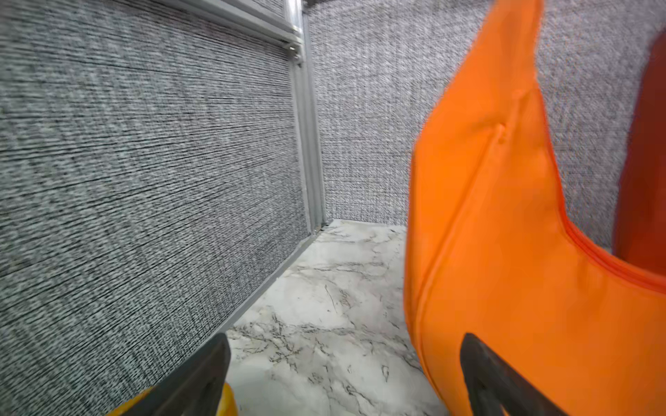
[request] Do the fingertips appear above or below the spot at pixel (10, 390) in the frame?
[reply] The fingertips appear above the spot at pixel (10, 390) in the frame.
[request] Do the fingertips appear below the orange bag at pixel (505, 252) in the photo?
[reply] Yes.
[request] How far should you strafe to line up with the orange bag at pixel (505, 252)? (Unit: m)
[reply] Looks like 0.094 metres right.
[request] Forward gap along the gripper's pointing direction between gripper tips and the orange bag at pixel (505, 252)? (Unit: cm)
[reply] Roughly 4.6 centimetres ahead of the tips.
